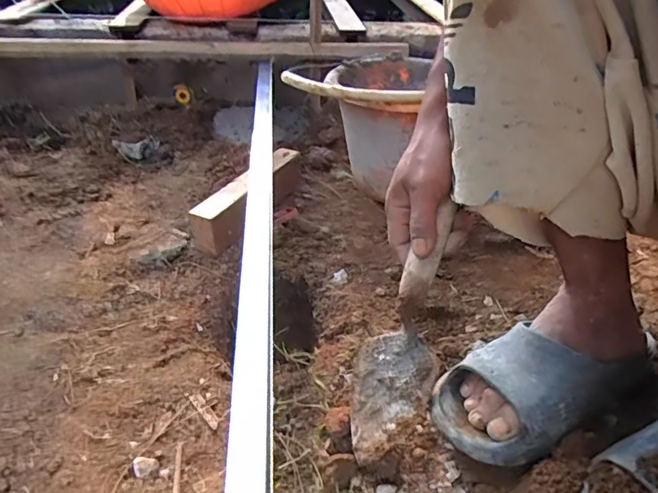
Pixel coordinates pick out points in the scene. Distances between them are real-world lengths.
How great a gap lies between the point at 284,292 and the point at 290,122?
57.2cm

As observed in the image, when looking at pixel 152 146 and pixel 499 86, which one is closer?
pixel 499 86

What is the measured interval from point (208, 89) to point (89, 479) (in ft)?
2.817

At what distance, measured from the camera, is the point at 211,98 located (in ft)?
3.637

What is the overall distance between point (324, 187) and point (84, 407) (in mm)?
516

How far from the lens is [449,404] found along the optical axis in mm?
455

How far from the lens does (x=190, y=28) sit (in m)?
1.055

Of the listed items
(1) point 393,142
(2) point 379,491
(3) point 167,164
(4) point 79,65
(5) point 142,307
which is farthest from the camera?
(4) point 79,65

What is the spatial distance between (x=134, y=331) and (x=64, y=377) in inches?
3.58

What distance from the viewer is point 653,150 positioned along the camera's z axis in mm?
343

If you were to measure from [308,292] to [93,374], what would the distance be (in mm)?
272

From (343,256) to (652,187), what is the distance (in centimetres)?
42.6

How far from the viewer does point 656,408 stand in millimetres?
472

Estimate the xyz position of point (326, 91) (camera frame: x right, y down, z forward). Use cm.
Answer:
(-0.3, -21.8, 68.9)

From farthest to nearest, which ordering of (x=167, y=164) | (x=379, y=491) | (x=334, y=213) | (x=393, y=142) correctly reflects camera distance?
(x=167, y=164) > (x=334, y=213) > (x=393, y=142) > (x=379, y=491)

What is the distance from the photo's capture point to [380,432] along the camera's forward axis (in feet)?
1.465

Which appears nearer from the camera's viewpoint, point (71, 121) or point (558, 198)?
point (558, 198)

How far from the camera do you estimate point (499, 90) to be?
37.9 centimetres

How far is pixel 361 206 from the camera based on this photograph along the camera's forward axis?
32.34 inches

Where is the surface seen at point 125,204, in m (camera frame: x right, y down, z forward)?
(-0.324, -0.067, 0.791)

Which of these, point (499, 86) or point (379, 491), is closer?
point (499, 86)

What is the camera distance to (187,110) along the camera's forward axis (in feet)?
3.505

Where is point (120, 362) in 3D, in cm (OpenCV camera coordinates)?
(-24.0, 13.4, 57.0)
